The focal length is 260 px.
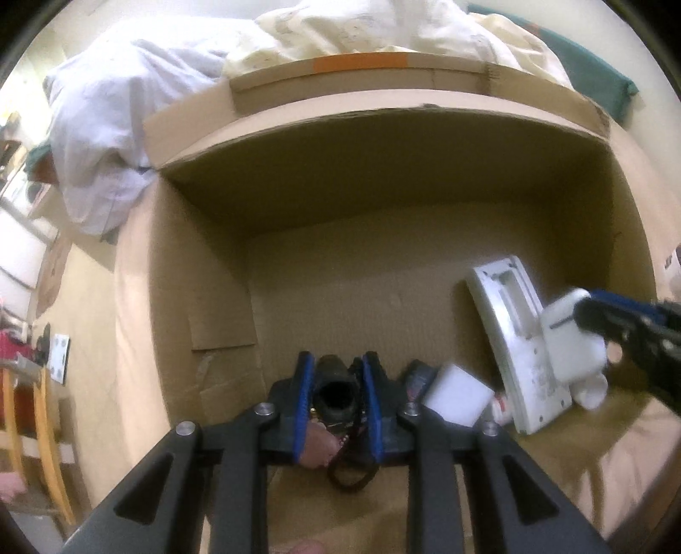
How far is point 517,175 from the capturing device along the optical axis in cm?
14.0

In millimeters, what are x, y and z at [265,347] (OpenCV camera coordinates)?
(-50, 41, 177)

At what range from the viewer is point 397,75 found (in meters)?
0.20

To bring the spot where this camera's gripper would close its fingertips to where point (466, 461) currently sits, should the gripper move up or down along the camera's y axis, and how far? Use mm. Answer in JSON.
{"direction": "down", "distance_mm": 18}

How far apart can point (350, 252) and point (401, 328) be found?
6.4cm

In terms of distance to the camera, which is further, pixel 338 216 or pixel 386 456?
pixel 338 216

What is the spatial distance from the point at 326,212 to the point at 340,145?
6.9 cm

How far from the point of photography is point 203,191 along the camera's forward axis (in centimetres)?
11.3

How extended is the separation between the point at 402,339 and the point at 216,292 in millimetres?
121

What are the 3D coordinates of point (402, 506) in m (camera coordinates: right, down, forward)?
(0.046, 0.153, 0.135)

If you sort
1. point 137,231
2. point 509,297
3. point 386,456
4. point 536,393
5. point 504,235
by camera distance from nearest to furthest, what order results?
point 386,456
point 536,393
point 509,297
point 504,235
point 137,231

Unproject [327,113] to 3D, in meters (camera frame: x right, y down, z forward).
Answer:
(-0.004, -0.071, 0.088)

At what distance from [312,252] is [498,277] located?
5.23 inches

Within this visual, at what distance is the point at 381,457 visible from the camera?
64 millimetres

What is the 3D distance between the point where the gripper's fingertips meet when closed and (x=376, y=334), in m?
0.05

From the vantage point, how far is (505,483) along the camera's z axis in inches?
1.63

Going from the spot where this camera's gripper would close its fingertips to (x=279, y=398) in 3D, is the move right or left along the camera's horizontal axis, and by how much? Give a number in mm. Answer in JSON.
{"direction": "left", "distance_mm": 21}

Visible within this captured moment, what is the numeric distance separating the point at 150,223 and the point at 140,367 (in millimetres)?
198

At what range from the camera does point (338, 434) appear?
0.15 meters

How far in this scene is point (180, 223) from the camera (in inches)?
4.13

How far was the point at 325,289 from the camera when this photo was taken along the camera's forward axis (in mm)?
181

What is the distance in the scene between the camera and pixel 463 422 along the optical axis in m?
0.14

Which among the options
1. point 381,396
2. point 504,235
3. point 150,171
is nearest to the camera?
point 381,396

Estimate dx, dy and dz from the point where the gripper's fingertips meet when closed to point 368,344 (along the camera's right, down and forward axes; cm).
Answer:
(2.1, 0.2, 4.3)

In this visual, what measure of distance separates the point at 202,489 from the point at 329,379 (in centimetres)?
6.6

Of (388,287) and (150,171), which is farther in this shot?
(150,171)
